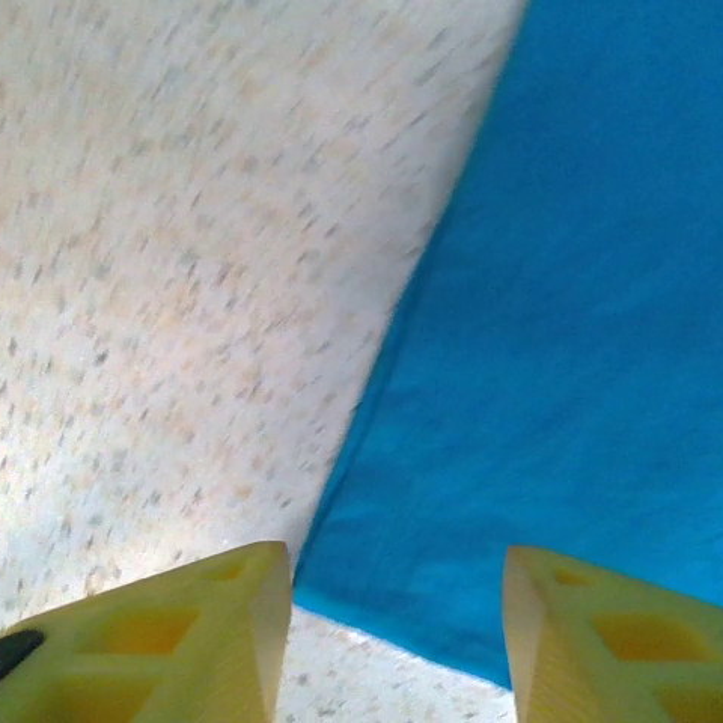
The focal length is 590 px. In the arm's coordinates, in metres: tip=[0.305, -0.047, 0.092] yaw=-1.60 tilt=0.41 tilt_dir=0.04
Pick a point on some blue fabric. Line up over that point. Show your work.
Blue fabric: pixel (619, 383)
Spot straight below the gripper: (404, 461)
Offset right in the picture ≈ 0.061 m
Offset up in the picture ≈ 0.024 m
Picture right, in the arm's axes = (cos(yaw), sin(yaw)) = (cos(-1.60), sin(-1.60)) = (-0.029, -1.000)
Picture up, in the arm's axes = (-sin(yaw), cos(yaw)) = (1.000, -0.029)
Move = offset right × picture right + offset up × picture up = 0.061 × (-0.029, -1.000) + 0.024 × (1.000, -0.029) = (0.022, -0.062) m
Goal = tip + move = (0.305, -0.047) + (0.022, -0.062) = (0.327, -0.109) m
Length of the move = √(0.022² + (-0.062)²) = 0.066 m
Lined up already (within 0.02 m)? 0.066 ≥ 0.02, so no
